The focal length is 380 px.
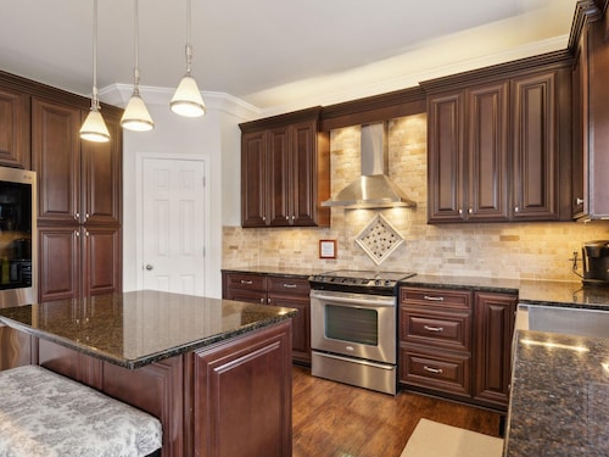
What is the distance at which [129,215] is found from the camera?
374 cm

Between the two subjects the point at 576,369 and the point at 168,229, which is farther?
the point at 168,229

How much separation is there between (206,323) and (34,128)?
2.63 m

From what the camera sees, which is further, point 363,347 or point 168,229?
point 168,229

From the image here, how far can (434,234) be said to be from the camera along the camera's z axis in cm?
351

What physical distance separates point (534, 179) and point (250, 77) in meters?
2.61

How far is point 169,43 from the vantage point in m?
2.99

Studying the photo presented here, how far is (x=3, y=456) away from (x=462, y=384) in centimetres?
272

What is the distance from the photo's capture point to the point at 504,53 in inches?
124

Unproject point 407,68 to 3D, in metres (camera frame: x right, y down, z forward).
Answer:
(0.94, -1.45, 3.46)

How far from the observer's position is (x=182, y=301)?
208 cm

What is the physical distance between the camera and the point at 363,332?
124 inches

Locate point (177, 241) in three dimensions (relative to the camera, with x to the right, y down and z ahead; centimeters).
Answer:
(-133, 14, 392)

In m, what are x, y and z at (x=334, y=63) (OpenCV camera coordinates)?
(0.26, -1.45, 3.36)

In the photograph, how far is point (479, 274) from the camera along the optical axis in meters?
3.29

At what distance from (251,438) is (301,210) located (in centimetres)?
259

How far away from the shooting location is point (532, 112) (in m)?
2.78

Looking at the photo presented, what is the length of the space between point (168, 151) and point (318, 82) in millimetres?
1681

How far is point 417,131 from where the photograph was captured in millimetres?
3585

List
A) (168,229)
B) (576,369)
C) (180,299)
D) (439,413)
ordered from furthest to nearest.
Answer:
1. (168,229)
2. (439,413)
3. (180,299)
4. (576,369)

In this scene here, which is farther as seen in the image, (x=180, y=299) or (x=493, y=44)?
(x=493, y=44)

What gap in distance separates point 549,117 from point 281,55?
2.12m

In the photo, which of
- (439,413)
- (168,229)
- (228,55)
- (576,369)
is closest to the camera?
(576,369)
